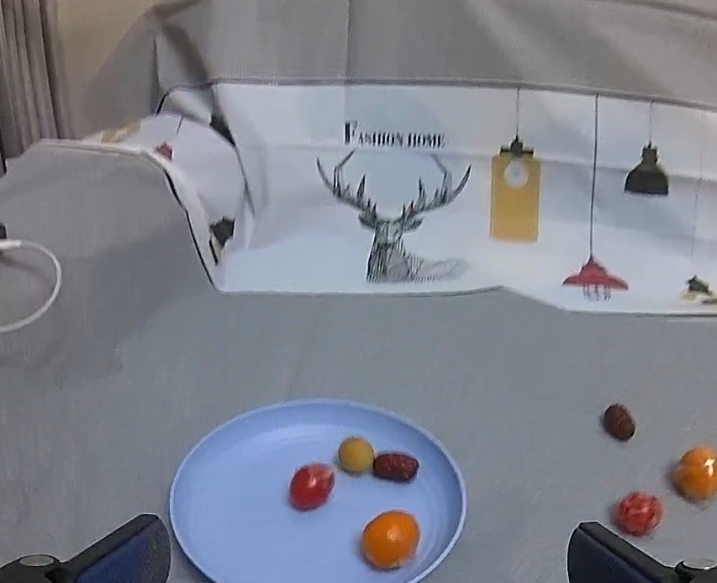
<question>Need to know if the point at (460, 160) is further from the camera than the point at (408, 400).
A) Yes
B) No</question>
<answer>A</answer>
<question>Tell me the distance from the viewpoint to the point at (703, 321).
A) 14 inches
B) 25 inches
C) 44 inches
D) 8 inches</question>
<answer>B</answer>
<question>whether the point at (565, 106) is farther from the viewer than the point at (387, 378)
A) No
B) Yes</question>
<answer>B</answer>
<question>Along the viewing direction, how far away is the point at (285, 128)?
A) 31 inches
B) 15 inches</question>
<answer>A</answer>
